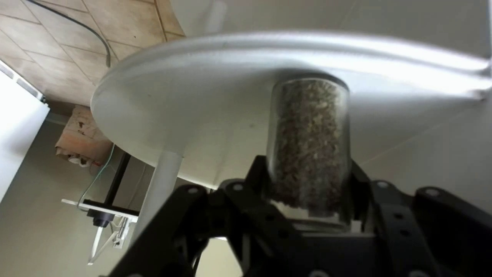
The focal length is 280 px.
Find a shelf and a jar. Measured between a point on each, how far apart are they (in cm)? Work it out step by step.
Shelf: pixel (192, 115), depth ~ 23.6 cm
Jar: pixel (312, 142), depth ~ 13.7 cm
Offset in the image plane ~ 8.1 cm
Depth offset = 23.6 - 13.7 = 9.9 cm
Distance = sqrt(offset in the image plane**2 + depth offset**2) = sqrt(8.1**2 + 9.9**2) = 12.8 cm
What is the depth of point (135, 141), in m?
0.351
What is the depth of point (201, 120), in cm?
24.4
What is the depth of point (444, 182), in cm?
16.1
